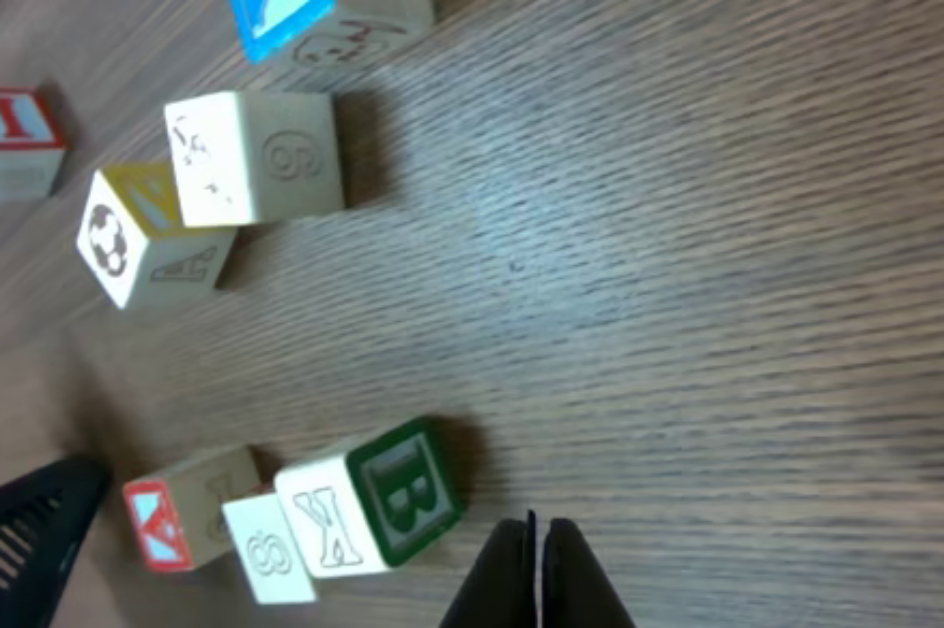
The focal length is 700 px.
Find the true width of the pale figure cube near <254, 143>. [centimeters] 3.8 cm.
